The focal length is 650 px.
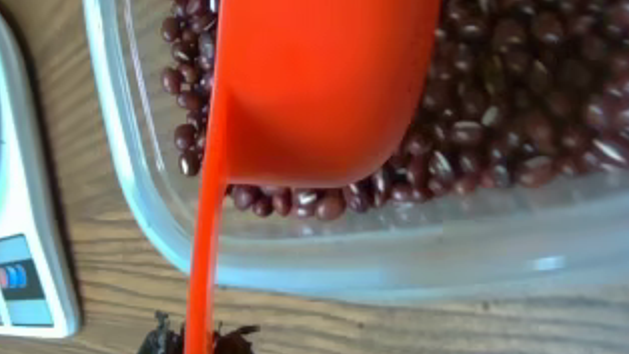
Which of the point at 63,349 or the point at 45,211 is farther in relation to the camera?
the point at 63,349

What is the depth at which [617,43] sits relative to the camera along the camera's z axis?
0.434ft

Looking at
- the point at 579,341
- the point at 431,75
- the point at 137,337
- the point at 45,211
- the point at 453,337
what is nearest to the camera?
the point at 431,75

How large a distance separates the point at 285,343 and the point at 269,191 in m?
0.10

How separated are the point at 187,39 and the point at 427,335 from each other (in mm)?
117

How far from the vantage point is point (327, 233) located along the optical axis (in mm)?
176

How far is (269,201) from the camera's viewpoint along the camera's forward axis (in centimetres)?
18.0

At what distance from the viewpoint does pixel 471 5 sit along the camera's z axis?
154 mm

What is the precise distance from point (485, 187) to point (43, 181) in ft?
0.89

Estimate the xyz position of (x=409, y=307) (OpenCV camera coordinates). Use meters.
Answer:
(0.029, 0.041, 0.216)

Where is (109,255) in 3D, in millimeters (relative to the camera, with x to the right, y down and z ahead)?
(-107, 41, 329)

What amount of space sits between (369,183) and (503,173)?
0.110ft

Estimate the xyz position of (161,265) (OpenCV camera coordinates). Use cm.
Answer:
(-7.2, 4.1, 30.1)

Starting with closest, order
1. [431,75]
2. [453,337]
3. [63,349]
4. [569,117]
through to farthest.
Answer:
[569,117] → [431,75] → [453,337] → [63,349]

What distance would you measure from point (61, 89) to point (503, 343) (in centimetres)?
25.6

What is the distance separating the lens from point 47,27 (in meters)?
0.34

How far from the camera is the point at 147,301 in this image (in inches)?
12.29

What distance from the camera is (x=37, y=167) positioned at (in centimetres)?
34.5

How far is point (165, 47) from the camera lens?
0.18 metres

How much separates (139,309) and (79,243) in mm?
60

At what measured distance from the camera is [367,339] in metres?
0.23

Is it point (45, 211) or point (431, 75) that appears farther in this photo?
point (45, 211)

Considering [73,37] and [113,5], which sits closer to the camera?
[113,5]
